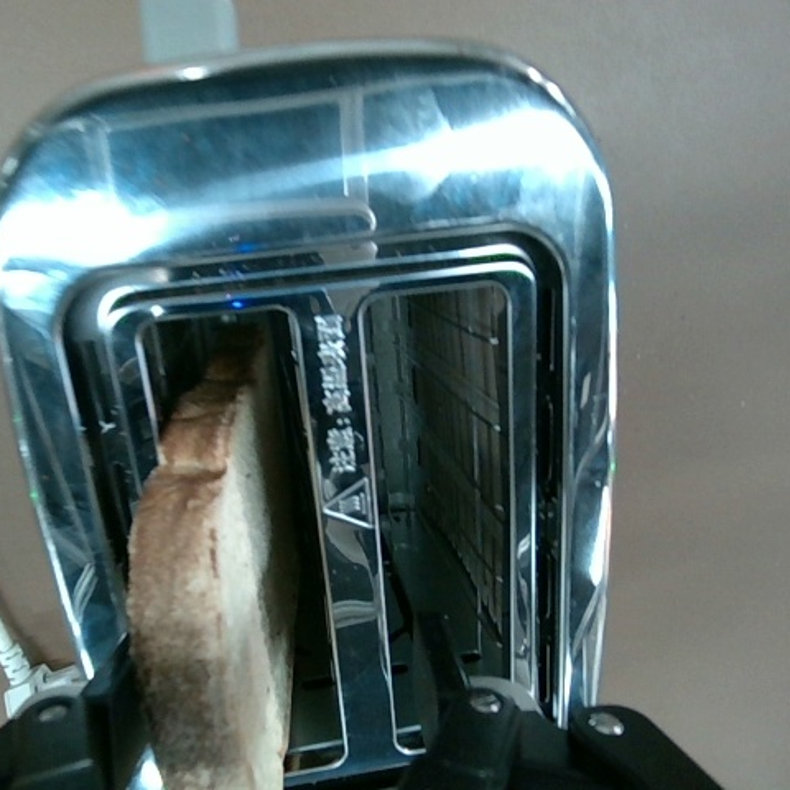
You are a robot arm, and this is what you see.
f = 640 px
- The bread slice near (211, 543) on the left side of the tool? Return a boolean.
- True
